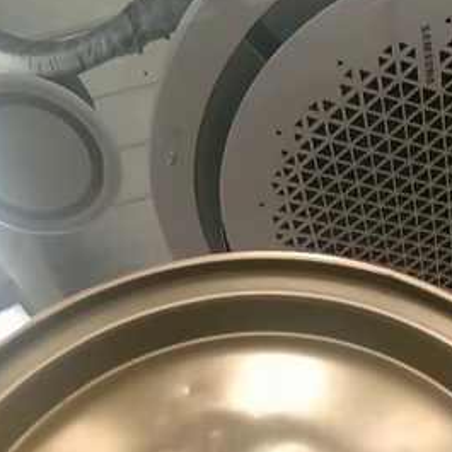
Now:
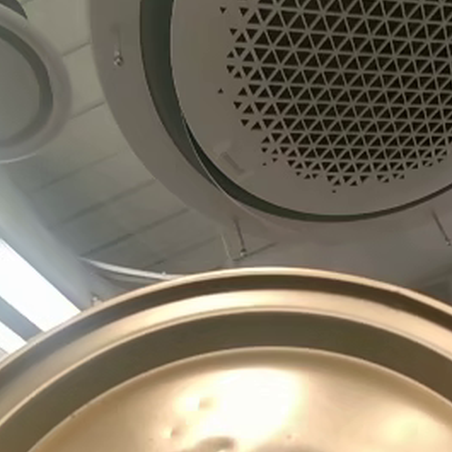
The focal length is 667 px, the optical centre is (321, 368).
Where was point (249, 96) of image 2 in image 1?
[288, 213]
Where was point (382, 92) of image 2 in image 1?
[415, 232]
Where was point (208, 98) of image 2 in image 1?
[249, 208]
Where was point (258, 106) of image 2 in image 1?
[295, 224]
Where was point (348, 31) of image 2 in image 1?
[392, 171]
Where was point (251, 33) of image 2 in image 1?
[301, 157]
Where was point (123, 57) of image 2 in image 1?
[177, 158]
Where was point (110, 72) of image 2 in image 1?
[161, 169]
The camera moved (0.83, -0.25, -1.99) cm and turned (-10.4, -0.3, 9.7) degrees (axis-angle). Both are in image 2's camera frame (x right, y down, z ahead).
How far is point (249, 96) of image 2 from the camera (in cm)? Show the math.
Match in image 1: (288, 213)
Lens distortion: small
Corrected for the turn = (288, 213) rotated by (10.4, 0.3, -9.7) degrees = (252, 87)
Shift in y = 87 - 96 = -9 px, too small to triangulate
Depth: about 118.2 cm
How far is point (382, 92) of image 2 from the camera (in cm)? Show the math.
Match in image 1: (415, 232)
Lens distortion: small
Corrected for the turn = (415, 232) rotated by (10.4, 0.3, -9.7) degrees = (388, 85)
Shift in y = 85 - 92 = -7 px, too small to triangulate
Depth: about 124.5 cm
